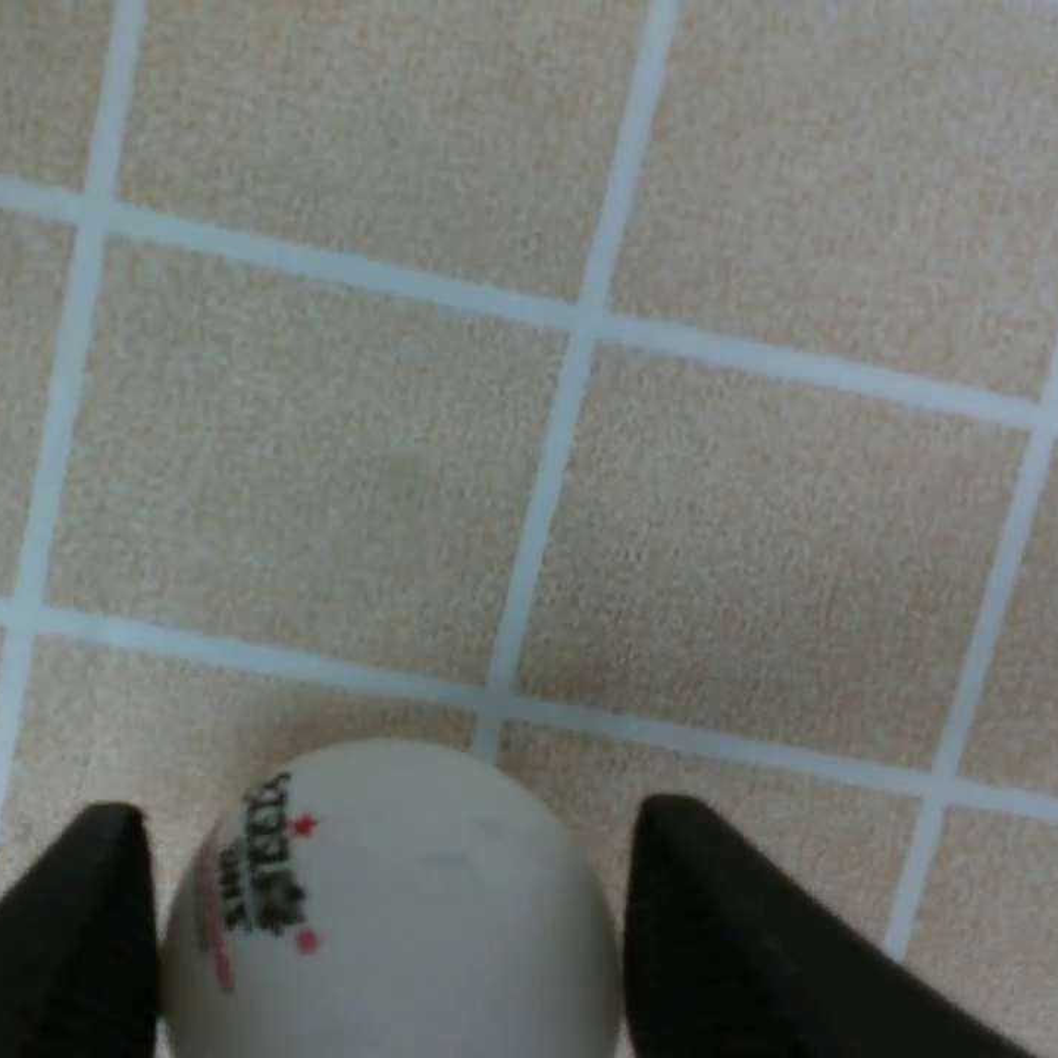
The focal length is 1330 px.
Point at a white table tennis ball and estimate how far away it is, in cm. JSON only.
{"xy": [388, 927], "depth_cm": 10.1}
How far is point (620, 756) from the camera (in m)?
0.137
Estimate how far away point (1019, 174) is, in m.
0.130
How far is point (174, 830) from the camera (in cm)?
13.5
